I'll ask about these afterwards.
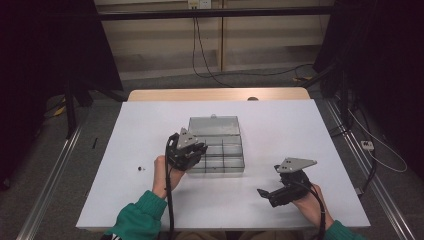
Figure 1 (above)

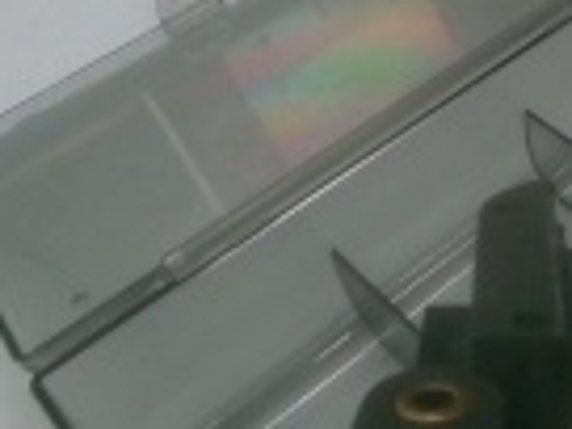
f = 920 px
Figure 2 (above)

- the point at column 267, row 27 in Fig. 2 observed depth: 298mm
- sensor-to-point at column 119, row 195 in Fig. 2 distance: 266mm
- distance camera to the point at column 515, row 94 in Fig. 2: 219mm
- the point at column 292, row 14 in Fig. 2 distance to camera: 300mm
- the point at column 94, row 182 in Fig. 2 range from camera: 271mm
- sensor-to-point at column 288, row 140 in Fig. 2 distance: 265mm
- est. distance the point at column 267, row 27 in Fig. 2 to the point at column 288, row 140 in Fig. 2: 52mm
